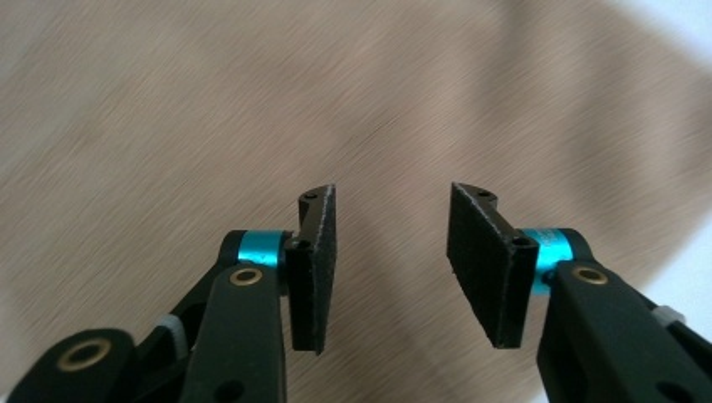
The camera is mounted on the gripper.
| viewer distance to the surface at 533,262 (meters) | 0.071 |
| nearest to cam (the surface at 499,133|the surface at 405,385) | surface at 405,385 |
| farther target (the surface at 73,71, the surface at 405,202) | surface at 73,71 |
